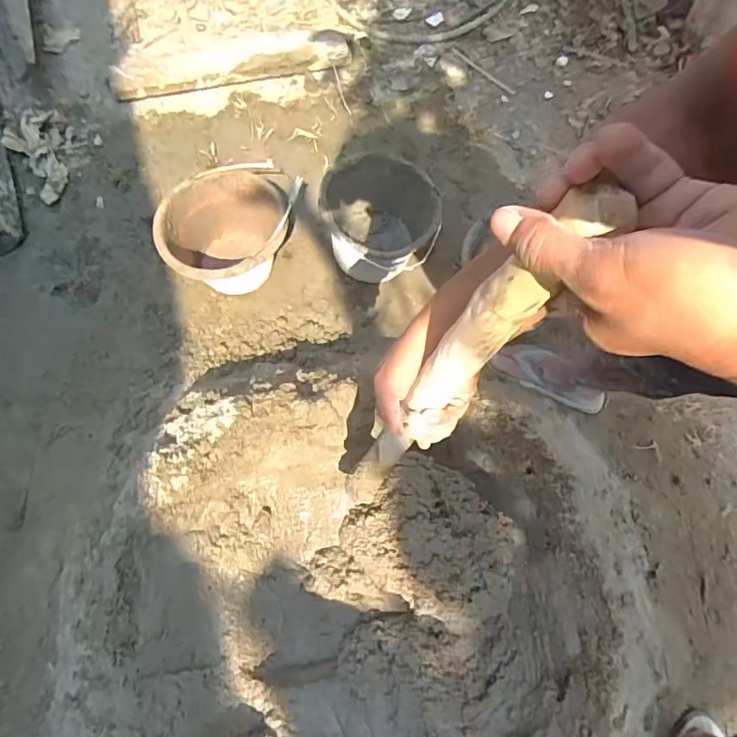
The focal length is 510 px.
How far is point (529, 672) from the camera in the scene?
0.84 m

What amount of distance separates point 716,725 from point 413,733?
0.60 meters

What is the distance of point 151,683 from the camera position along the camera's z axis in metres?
0.81

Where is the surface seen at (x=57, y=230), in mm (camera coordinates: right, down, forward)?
(-884, -392, 1445)

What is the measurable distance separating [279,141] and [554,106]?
85.5 cm

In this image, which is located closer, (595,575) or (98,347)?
(595,575)

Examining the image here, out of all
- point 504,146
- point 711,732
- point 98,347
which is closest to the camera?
point 711,732

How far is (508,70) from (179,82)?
1.06 metres

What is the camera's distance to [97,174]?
4.976 ft

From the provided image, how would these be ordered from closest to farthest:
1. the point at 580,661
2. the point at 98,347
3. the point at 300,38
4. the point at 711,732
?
the point at 580,661 → the point at 711,732 → the point at 98,347 → the point at 300,38

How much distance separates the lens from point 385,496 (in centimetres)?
77.5

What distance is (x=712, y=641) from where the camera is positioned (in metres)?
1.03

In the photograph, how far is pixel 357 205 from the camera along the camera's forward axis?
1331 mm

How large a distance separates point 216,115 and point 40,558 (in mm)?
1330

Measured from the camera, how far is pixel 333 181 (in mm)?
1235

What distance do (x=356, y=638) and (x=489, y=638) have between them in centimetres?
23.9

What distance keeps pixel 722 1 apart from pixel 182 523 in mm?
1979

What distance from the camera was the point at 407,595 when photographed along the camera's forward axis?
0.73m

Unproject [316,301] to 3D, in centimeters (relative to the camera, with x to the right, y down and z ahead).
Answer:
(-13.6, -17.3, 131.8)

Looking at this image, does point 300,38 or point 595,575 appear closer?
point 595,575

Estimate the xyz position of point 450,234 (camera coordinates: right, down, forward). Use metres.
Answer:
(0.212, -0.346, 1.315)

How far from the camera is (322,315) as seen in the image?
130.8cm
